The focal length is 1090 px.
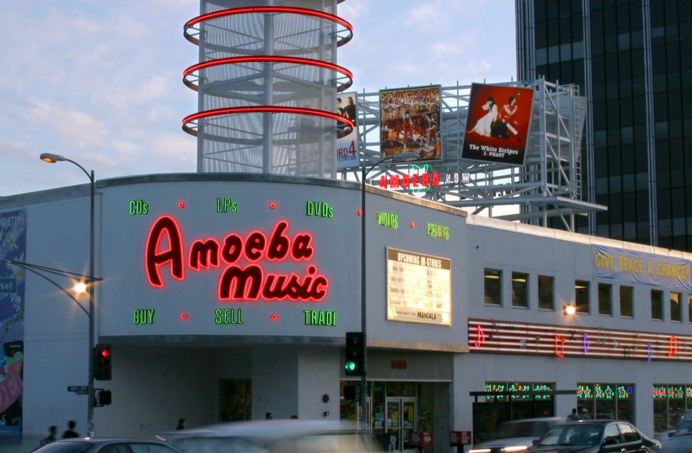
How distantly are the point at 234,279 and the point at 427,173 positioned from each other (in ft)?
70.9

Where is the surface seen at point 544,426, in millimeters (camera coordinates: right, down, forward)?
(5689, 5732, 31720)

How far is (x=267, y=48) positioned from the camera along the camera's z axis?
134 feet

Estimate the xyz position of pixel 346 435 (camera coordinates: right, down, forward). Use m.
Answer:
(0.00, 2.99, 15.60)

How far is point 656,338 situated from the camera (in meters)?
52.0

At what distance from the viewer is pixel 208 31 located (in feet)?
139

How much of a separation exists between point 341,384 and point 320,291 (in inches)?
153

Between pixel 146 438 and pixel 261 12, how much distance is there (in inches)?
1022

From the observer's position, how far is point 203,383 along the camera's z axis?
1480 inches

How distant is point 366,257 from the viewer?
3591 cm

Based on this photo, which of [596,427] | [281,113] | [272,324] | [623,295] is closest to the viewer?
[596,427]

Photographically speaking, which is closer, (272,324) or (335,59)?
(272,324)

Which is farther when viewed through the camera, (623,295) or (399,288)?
(623,295)

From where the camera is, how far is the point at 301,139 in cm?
4127

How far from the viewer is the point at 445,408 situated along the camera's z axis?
4096 centimetres

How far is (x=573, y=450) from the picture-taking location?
24.4 metres

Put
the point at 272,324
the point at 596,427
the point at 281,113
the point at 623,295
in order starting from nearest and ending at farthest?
1. the point at 596,427
2. the point at 272,324
3. the point at 281,113
4. the point at 623,295

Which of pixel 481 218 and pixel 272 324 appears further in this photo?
pixel 481 218

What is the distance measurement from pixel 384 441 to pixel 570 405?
44.1 feet

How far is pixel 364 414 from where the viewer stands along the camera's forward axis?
3317cm

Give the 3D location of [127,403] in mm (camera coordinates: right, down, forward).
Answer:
(-7058, 5702, 34942)

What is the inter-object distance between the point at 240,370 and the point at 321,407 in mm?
3489

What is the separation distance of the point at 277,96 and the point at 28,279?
37.9ft
